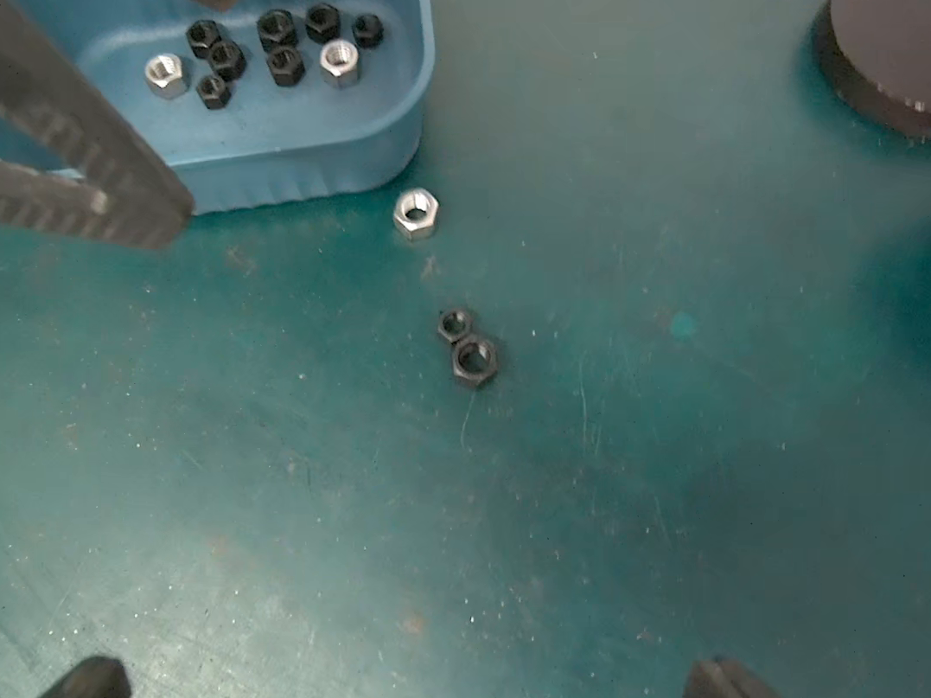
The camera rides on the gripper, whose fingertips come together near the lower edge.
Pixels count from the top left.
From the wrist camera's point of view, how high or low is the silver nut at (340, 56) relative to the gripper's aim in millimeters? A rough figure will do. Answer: 86 millimeters up
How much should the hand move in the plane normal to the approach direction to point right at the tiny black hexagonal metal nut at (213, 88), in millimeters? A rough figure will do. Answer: 120 millimeters left, 69 millimeters up
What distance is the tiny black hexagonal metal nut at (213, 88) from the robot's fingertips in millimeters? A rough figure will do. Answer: 380 millimeters
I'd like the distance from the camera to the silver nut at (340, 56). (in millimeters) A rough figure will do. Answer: 384 millimeters
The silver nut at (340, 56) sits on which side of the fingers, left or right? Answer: Left
